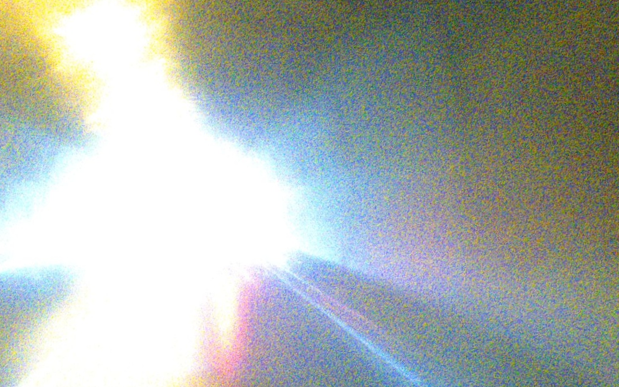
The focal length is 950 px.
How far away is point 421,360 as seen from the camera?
376 inches

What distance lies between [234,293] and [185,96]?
8.99 meters

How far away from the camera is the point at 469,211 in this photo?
45.1 ft

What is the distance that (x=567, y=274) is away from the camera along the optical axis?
988 cm

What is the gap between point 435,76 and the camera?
15032mm

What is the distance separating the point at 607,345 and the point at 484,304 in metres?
3.78

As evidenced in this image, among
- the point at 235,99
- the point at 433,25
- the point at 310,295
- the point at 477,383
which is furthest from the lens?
the point at 235,99

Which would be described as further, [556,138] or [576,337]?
[556,138]

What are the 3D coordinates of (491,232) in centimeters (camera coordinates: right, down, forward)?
(233, 47, 1248)

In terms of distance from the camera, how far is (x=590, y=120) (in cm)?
948

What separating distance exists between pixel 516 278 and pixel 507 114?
1957mm

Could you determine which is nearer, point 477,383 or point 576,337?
point 477,383

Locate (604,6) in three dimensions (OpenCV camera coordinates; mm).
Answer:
(2675, -1619, 8986)

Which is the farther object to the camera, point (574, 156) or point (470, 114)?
point (470, 114)

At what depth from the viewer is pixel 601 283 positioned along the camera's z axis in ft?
30.3

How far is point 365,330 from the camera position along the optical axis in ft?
40.5

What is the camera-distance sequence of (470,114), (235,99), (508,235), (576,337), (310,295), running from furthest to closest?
(235,99), (310,295), (470,114), (508,235), (576,337)

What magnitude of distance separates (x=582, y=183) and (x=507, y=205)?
202 cm

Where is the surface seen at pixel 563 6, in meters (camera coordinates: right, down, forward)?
(2.55, -1.80, 9.94)

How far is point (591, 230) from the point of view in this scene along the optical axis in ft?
31.0

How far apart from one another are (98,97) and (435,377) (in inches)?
963

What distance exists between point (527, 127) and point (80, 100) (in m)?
22.8

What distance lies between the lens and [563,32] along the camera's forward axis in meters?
9.89
